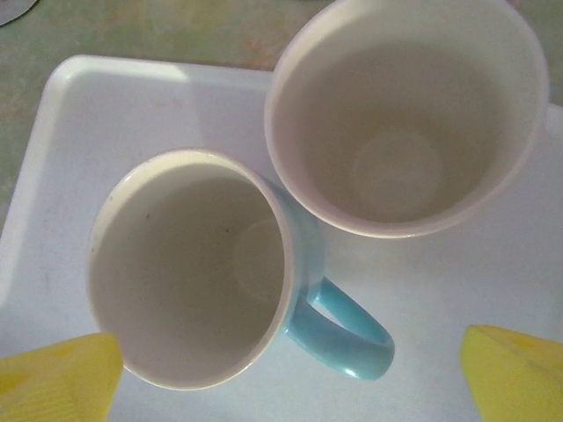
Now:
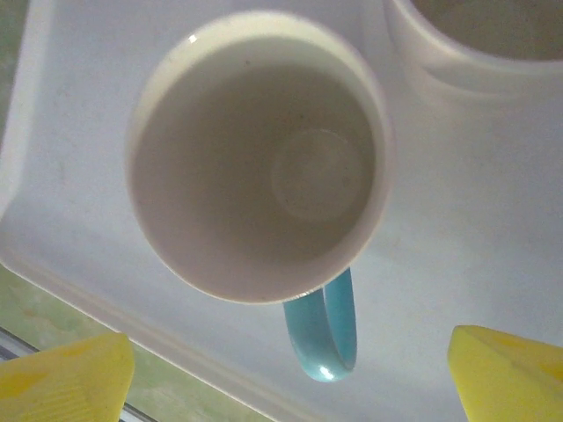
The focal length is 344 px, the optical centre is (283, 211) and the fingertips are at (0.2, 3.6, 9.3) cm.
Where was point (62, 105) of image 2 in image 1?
[51, 221]
